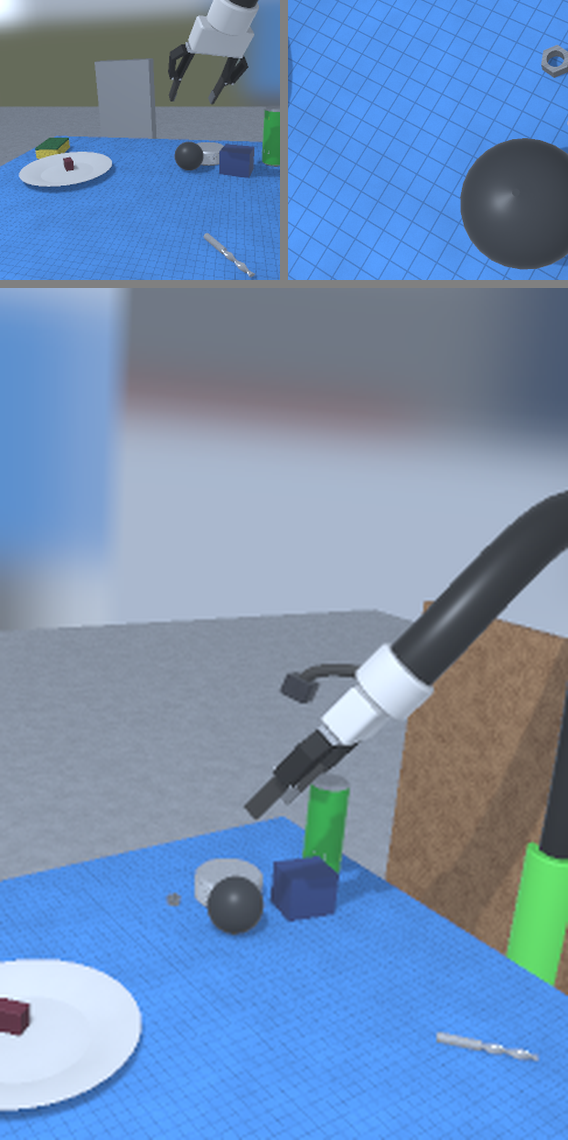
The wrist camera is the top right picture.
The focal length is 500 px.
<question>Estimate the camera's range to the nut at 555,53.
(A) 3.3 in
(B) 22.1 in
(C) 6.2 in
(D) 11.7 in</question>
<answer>(D)</answer>
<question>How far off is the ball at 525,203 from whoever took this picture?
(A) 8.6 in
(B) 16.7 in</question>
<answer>(A)</answer>
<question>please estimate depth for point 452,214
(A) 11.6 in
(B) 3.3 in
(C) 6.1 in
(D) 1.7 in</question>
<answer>(A)</answer>
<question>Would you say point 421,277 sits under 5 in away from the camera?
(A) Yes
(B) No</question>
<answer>(B)</answer>
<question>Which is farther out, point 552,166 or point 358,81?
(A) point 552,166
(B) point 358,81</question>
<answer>(B)</answer>
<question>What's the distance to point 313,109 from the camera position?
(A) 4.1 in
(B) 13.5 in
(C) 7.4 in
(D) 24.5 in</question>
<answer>(B)</answer>
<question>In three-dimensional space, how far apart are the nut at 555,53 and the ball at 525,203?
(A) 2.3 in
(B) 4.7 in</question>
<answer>(B)</answer>
